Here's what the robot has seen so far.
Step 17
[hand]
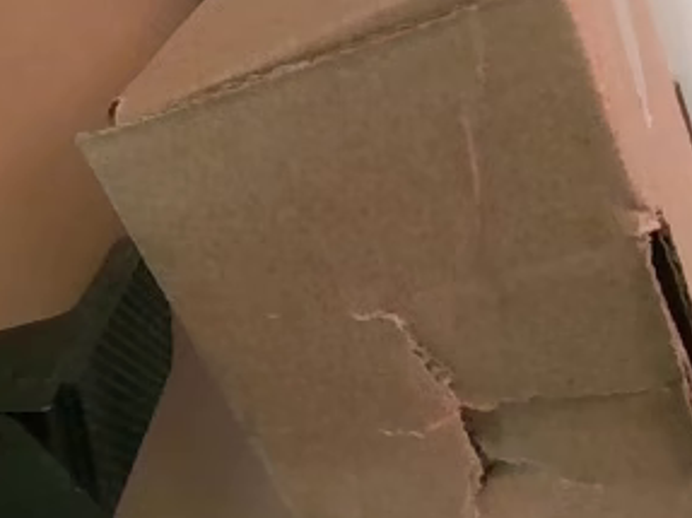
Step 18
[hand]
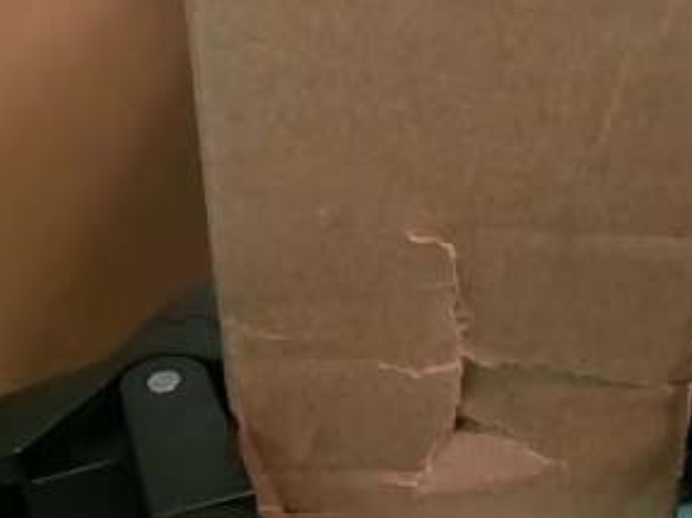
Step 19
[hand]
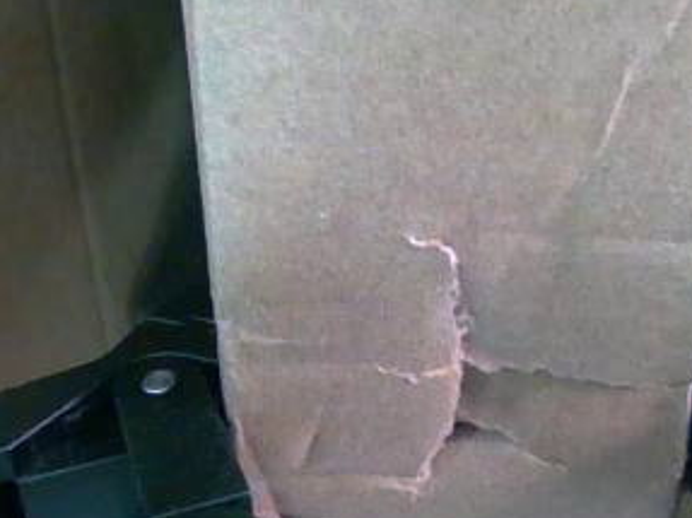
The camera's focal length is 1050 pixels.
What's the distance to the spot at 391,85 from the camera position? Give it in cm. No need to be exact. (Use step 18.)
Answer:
10cm.
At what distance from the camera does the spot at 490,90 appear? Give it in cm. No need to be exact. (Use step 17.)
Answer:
10cm.
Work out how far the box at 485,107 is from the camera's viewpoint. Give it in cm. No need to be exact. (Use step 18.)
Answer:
10cm.
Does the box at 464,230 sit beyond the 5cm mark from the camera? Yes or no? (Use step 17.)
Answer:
Yes.
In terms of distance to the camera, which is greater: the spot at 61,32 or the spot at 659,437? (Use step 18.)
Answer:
The spot at 61,32.
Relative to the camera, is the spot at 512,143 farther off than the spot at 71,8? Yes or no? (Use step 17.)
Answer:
No.
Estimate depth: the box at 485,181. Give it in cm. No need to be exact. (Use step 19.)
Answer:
11cm.
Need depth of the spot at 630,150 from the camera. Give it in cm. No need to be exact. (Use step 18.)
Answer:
10cm.
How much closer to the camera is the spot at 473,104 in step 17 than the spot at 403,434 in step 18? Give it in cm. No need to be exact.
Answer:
2cm.
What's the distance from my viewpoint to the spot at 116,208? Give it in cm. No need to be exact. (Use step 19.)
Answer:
42cm.
